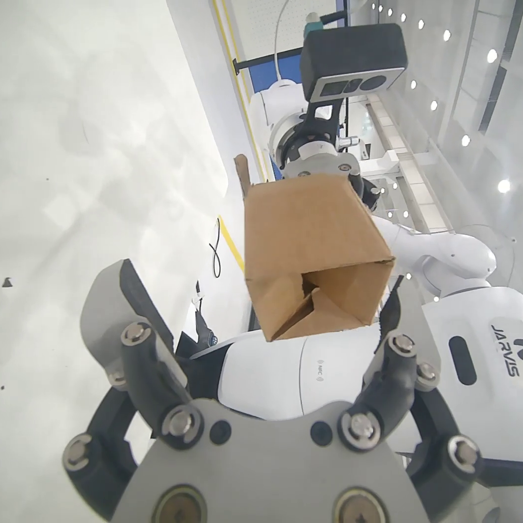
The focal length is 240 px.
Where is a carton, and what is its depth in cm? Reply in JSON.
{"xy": [312, 246], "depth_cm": 13.5}
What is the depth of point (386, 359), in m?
0.076
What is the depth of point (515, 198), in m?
3.243
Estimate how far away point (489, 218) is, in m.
3.758
